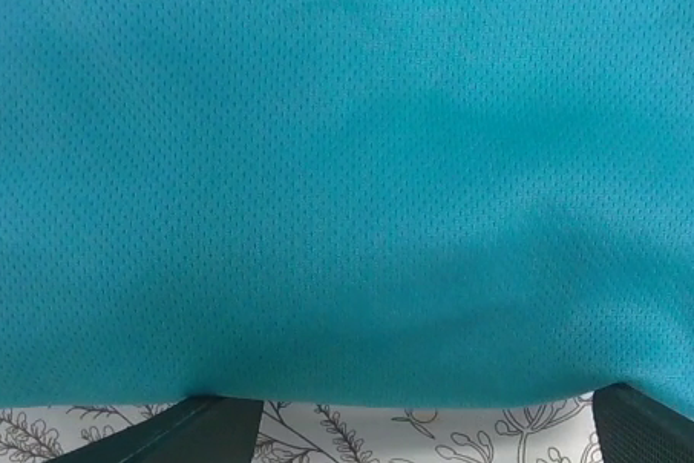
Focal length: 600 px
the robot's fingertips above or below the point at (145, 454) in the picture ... Above
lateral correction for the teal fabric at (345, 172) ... Left
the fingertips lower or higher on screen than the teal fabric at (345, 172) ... Lower
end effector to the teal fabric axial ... 18 mm
